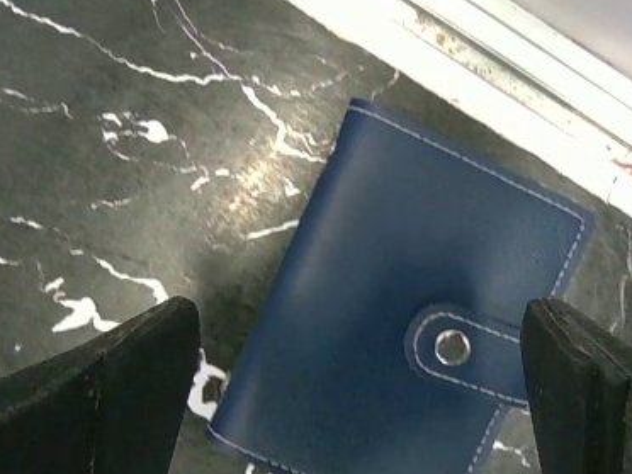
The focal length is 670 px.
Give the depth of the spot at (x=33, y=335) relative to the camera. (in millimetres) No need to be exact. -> around 200 millimeters
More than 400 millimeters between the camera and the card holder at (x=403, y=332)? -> nope
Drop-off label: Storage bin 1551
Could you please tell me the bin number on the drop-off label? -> Bin 1551
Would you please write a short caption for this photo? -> A navy blue leather-look holder with a snap strap lies on a dark, white-veined surface between two gripper fingers.
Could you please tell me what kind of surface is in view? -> A dark marble-patterned surface with white veins
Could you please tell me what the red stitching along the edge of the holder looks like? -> The stitching is actually pale rather than red, and it runs in a dashed line along the edge.
